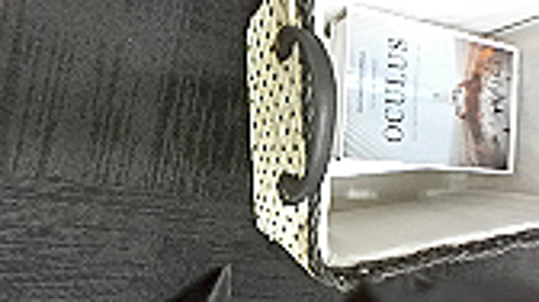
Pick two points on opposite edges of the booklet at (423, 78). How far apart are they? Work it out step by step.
Real span ≈ 16.8 cm
Edge pixels: (416, 162), (428, 25)
Span in the image = √((428 − 416)² + (162 − 25)²) = 138 px
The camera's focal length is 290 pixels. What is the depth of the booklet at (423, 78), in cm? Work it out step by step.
Depth = focal length × real span ÷ span in the image = 290 × 16.8 ÷ 138 = 35.3 cm
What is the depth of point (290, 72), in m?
0.263
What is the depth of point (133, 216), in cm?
34.3
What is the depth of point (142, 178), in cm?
34.6
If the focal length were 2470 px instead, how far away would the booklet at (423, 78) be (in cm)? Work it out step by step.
Depth = focal length × real span ÷ span in the image = 2470 × 16.8 ÷ 138 = 300.7 cm
